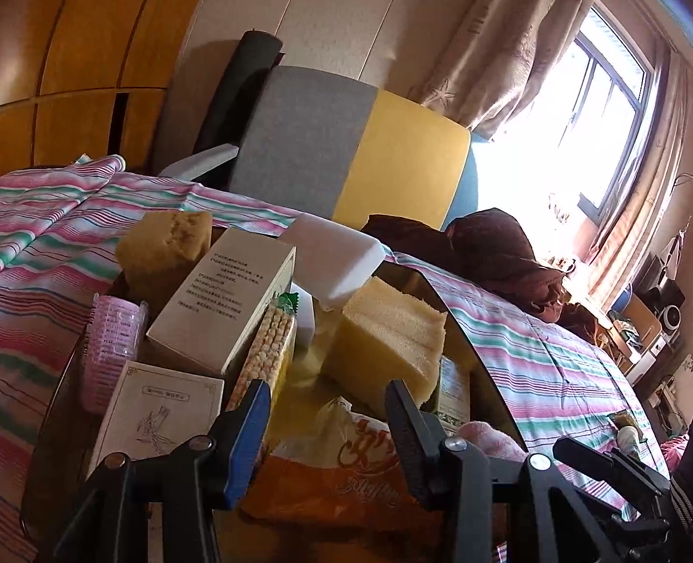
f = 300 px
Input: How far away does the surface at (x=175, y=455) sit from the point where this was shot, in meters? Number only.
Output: 0.062
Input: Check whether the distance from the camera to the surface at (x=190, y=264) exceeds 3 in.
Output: yep
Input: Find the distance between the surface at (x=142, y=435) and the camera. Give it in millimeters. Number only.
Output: 86
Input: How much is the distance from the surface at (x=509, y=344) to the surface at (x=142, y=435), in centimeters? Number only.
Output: 46.5
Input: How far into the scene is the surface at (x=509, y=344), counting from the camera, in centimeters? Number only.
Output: 40.7
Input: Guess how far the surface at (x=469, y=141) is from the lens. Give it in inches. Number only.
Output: 38.1
